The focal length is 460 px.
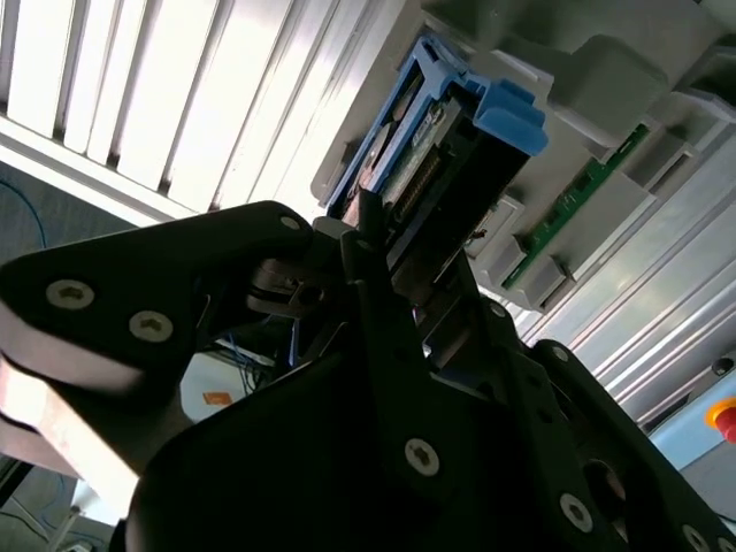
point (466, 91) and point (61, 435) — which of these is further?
point (466, 91)

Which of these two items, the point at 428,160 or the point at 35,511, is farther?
the point at 35,511

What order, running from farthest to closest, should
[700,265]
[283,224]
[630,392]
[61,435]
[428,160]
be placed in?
[630,392] → [700,265] → [428,160] → [283,224] → [61,435]

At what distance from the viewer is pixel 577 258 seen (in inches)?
13.42

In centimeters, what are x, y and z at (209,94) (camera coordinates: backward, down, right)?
(-30.4, -12.0, -10.5)

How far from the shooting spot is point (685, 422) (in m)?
0.38

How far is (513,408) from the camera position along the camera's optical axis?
0.282ft

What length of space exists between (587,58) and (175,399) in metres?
0.16

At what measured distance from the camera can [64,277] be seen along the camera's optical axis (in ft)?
0.23

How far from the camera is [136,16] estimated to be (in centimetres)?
28.1

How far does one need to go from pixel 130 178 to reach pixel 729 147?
0.42 meters

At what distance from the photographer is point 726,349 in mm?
383

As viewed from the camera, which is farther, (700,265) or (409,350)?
(700,265)

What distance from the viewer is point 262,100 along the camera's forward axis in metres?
0.30

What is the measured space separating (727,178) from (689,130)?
5.3 centimetres

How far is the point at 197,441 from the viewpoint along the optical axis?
0.200ft

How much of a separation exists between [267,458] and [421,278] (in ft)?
0.28

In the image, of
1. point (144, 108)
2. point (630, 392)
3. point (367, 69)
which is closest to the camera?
point (367, 69)

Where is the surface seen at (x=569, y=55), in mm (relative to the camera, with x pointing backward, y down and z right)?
(-167, -81, 75)

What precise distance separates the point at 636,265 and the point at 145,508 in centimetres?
37.7

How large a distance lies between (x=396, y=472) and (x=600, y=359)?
396 mm

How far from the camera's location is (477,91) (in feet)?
0.44

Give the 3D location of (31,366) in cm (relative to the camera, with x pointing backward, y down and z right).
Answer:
(-6.5, 1.3, -4.8)
